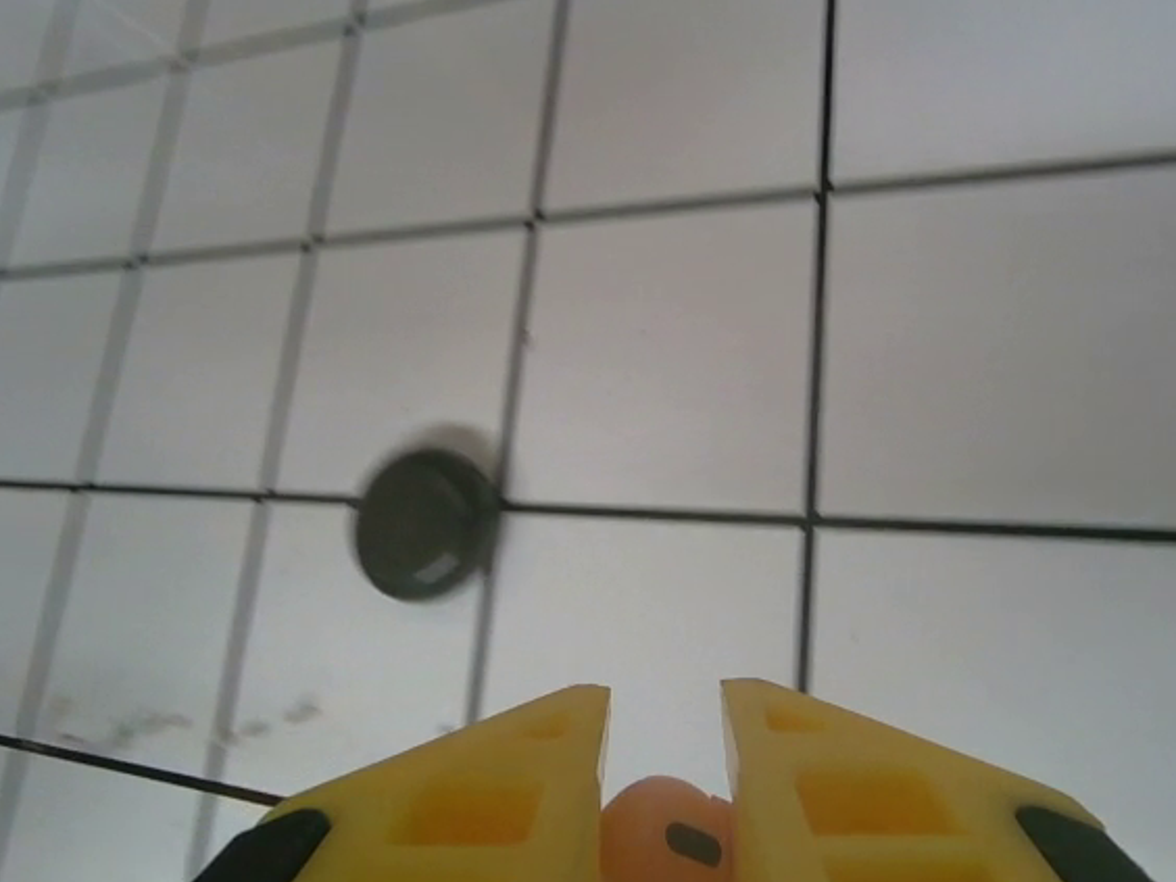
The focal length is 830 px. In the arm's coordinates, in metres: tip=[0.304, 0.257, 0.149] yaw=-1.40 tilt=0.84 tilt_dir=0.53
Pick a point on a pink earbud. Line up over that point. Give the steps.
Pink earbud: at (672, 847)
Spot straight below the gripper: (858, 699)
Offset right in the picture: about 0.003 m
Offset up in the picture: about -0.011 m
Picture right, in the arm's axes = (cos(yaw), sin(yaw)) = (cos(-1.40), sin(-1.40)) = (0.170, -0.985)
Picture up, in the arm's axes = (-sin(yaw), cos(yaw)) = (0.985, 0.170)
Move = offset right * picture right + offset up * picture up = 0.003 * (0.170, -0.985) + (-0.011) * (0.985, 0.170) = (-0.010, -0.005) m
Target = tip + move = (0.304, 0.257) + (-0.010, -0.005) = (0.294, 0.252) m
Distance to move = sqrt((-0.010)^2 + (-0.005)^2) = 0.011 m
Already lined up (within 0.02 m)? 0.011 < 0.02, so yes
